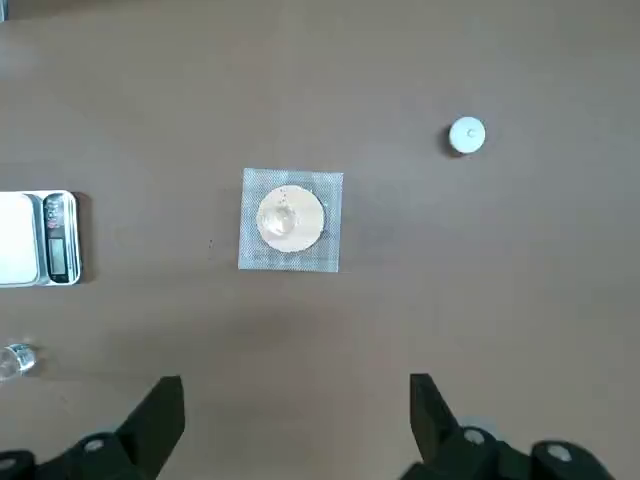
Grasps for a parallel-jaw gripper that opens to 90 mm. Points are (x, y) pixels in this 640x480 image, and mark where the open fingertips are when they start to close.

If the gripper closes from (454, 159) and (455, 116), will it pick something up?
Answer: Yes

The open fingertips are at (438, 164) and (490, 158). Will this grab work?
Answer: No

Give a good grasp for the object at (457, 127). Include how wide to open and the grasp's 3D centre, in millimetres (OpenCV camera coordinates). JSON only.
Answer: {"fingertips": [[450, 117], [474, 158]], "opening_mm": 71, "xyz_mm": [213, -157, 582]}

